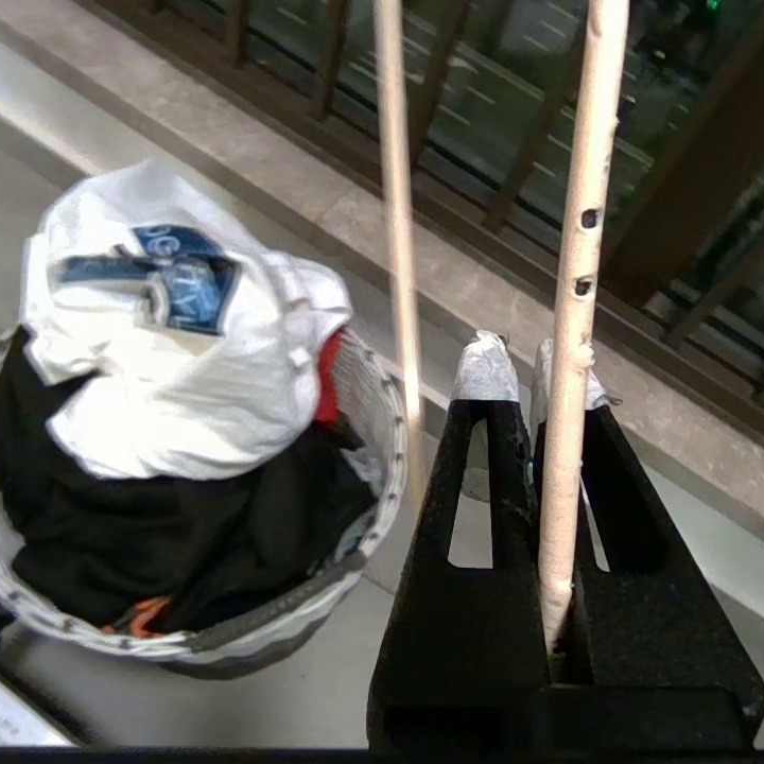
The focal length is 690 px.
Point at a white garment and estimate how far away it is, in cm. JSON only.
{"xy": [194, 406], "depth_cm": 51.1}
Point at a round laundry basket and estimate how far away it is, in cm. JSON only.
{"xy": [252, 638], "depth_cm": 48.6}
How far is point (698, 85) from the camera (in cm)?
62.1
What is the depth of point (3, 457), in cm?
55.2
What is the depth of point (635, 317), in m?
0.800
